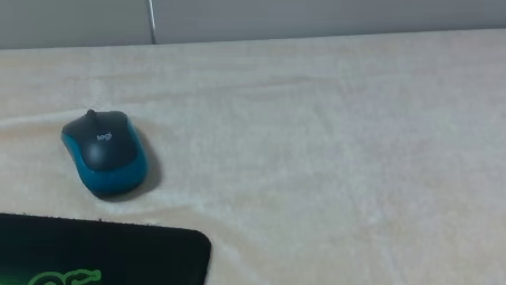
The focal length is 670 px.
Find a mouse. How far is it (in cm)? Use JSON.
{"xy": [104, 145], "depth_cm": 50.9}
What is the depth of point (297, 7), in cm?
63.8
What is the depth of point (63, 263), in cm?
48.0
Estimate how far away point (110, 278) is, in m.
0.468
